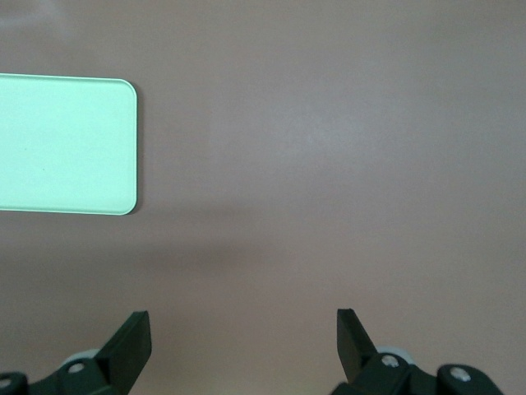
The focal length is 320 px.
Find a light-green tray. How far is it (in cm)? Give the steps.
Location: (68, 127)
Edges: (68, 77), (68, 211)
Span in the image = 211 − 77 = 134 px
Actual span ≈ 26.6 cm
Depth = focal length × actual span ÷ span in the image = 320 × 26.6 ÷ 134 = 63.5 cm
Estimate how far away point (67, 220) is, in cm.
65.1
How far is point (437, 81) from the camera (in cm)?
61.6
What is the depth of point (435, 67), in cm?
61.3
